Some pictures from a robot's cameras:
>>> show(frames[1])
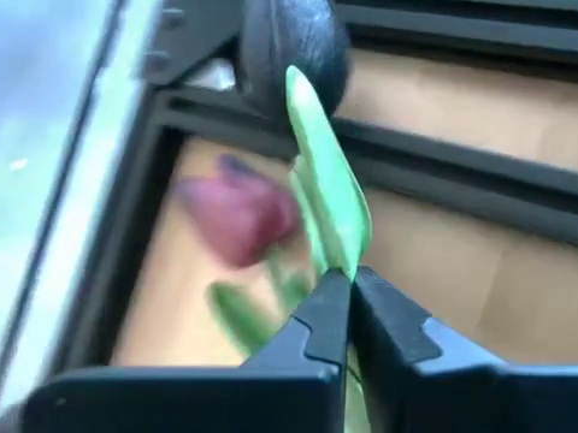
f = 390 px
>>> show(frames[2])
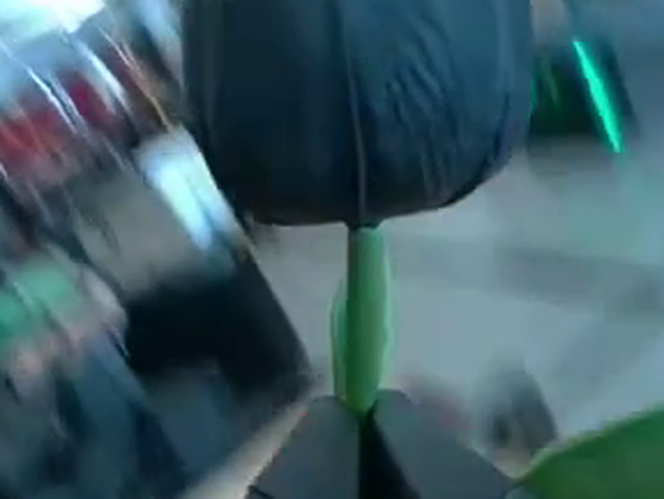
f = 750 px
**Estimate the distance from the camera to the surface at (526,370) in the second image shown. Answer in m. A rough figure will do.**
2.32

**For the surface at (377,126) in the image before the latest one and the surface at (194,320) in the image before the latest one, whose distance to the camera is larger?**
surface at (194,320) in the image before the latest one

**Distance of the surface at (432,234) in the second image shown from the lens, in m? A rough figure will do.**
3.66

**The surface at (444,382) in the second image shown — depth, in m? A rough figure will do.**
2.47

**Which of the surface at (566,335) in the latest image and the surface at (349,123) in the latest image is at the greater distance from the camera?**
surface at (566,335) in the latest image

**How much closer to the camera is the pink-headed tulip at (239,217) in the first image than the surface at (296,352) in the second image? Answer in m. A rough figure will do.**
2.71

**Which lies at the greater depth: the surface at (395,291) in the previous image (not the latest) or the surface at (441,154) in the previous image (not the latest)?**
surface at (441,154) in the previous image (not the latest)

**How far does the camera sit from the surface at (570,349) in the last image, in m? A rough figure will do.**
2.32

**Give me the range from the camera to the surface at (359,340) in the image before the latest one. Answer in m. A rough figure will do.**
0.09

